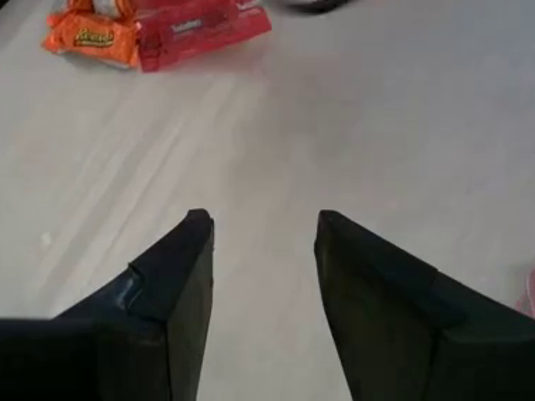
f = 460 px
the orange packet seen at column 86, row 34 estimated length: 7 cm.
